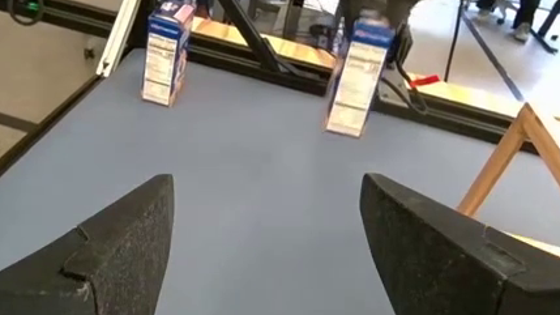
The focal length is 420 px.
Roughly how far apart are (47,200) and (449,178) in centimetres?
48.0

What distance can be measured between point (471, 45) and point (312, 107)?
3102 mm

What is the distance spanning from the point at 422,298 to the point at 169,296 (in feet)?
0.993

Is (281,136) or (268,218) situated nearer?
(268,218)

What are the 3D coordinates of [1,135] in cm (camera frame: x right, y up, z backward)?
(-100.2, 7.7, -142.4)

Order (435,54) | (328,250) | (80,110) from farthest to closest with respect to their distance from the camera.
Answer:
(435,54)
(80,110)
(328,250)

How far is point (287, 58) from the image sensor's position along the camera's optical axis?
694 mm

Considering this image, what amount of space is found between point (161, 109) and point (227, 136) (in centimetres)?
9.7

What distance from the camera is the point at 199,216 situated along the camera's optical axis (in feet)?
1.382

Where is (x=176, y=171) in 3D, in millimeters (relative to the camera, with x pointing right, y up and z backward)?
(-114, -15, -460)

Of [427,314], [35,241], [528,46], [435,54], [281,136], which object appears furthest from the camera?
[528,46]

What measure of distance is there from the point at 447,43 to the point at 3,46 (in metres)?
2.869

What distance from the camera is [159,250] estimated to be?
0.299ft

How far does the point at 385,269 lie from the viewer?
0.097m

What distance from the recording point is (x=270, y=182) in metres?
0.488

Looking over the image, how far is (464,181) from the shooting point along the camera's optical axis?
1.906 ft

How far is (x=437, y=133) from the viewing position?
2.169 ft

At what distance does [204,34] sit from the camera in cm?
69.5

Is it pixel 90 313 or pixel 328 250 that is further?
pixel 328 250

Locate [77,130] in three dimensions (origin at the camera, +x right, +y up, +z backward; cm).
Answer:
(-23.5, 3.1, -46.8)

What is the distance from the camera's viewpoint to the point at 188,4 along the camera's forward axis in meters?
0.517

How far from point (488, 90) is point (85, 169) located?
2695 millimetres

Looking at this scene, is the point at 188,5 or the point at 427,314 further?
the point at 188,5
